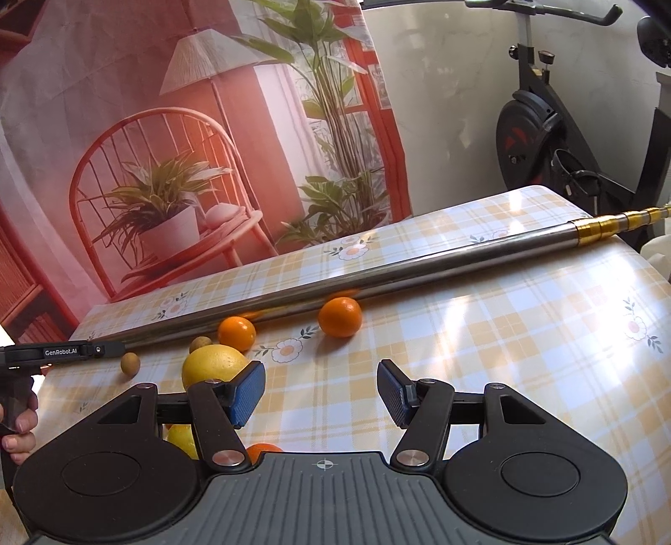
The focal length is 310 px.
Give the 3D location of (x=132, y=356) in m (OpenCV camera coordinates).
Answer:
(-0.234, 0.078, 0.330)

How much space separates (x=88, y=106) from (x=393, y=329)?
70.2 cm

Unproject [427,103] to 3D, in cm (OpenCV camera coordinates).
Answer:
(44.0, -78.9, 107.1)

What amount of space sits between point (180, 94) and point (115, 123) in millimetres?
153

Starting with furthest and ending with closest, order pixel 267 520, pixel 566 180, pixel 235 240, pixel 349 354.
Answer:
pixel 235 240 → pixel 566 180 → pixel 349 354 → pixel 267 520

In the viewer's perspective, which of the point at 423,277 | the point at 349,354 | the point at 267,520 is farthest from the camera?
the point at 423,277

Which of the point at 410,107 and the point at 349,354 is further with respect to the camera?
the point at 410,107

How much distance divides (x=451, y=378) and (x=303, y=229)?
68.9 cm

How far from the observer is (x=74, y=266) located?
1.777 feet

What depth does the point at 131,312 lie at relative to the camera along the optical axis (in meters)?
0.474

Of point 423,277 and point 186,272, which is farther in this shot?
point 186,272

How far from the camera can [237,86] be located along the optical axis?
581 millimetres

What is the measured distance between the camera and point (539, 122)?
70.8 centimetres

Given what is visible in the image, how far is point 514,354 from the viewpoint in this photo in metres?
0.207

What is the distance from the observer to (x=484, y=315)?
24.8 cm

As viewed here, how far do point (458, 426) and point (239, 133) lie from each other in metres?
0.705

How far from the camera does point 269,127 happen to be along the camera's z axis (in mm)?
668

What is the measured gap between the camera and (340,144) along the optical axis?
783 mm

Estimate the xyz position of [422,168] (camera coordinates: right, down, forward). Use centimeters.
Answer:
(44.0, -54.3, 123.7)

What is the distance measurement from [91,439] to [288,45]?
0.840 meters

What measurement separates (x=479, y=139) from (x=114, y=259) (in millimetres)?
1438

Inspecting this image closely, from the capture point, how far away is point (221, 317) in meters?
0.331

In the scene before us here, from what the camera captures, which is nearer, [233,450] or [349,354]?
[233,450]
